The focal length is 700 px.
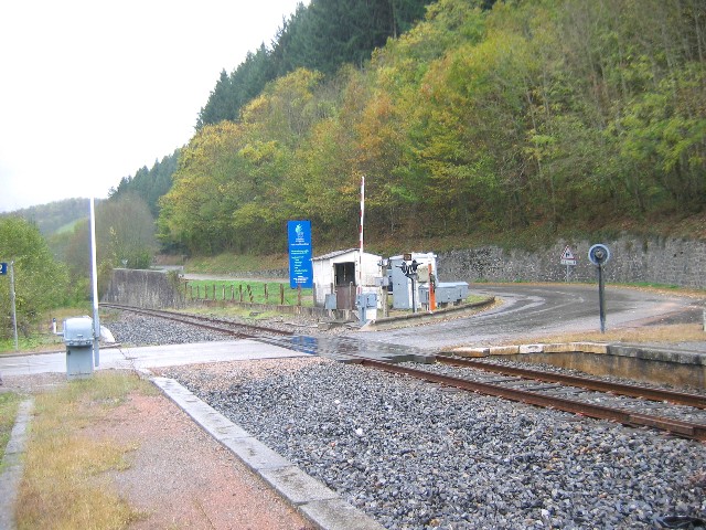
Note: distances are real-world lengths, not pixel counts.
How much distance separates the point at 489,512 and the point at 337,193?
4741cm

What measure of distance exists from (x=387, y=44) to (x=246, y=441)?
5910cm

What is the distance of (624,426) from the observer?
7.93 meters

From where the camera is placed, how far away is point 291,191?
59094 millimetres

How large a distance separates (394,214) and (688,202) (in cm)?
2503

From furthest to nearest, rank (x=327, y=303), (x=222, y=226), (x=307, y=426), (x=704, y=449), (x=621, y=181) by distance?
(x=222, y=226), (x=621, y=181), (x=327, y=303), (x=307, y=426), (x=704, y=449)

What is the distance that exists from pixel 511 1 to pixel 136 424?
46.2 meters

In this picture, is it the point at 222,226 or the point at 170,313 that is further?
the point at 222,226

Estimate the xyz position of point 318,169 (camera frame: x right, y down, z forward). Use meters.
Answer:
(-2.68, -7.37, 54.09)

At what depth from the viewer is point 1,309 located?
101 ft

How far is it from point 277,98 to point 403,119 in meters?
27.8

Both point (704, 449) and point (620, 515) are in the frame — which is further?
point (704, 449)

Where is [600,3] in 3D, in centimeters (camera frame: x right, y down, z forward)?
(1247, -1314, 3528)

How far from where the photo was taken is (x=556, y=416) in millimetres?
8633

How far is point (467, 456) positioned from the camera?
22.8 feet

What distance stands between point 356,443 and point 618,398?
4285mm

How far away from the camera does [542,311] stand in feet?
76.3

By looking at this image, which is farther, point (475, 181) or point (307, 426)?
point (475, 181)

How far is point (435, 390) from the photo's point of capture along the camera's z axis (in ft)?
36.1

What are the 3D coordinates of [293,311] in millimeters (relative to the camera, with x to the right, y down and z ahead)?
(-2632, 2091, 31250)

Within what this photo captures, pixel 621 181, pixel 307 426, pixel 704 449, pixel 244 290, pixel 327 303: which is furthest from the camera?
pixel 244 290

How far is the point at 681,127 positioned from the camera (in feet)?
95.5

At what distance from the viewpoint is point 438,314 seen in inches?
981
